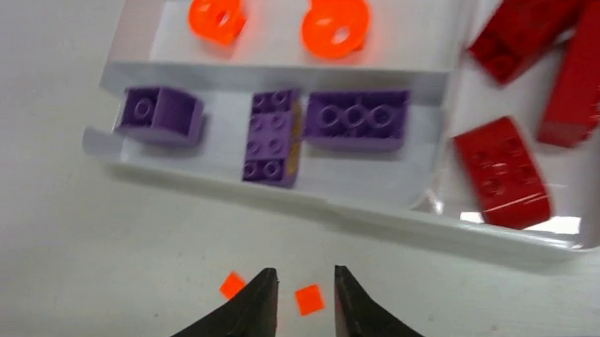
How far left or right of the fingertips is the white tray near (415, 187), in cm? 6.2cm to the right
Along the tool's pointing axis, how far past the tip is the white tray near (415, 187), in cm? 8.5cm
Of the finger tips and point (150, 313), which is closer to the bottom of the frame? point (150, 313)
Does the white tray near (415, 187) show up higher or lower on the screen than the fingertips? higher
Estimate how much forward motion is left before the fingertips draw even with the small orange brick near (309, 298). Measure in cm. 4.2cm
